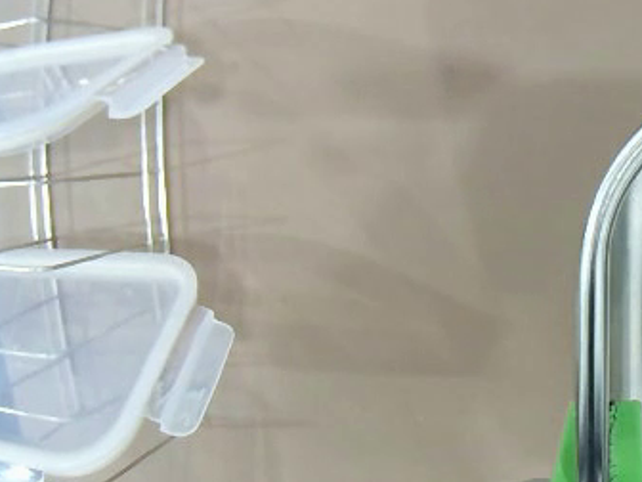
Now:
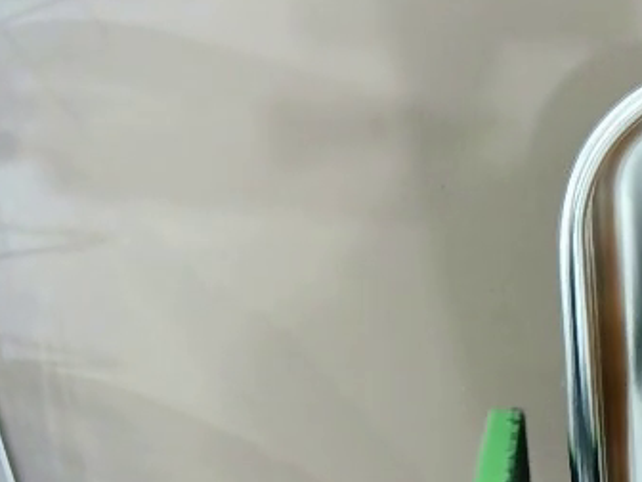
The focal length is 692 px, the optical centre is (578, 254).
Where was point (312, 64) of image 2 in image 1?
[417, 41]
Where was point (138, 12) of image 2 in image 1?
[314, 15]
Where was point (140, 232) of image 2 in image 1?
[310, 135]
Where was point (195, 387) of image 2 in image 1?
[337, 225]
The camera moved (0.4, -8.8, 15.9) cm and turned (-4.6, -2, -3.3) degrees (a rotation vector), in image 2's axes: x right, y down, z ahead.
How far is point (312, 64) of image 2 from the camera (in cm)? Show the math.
In image 1: (417, 41)
Lens distortion: too large to triangulate
Depth ≈ 15.6 cm
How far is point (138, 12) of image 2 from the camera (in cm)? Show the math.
In image 1: (314, 15)
Lens distortion: too large to triangulate
Depth ≈ 15.2 cm
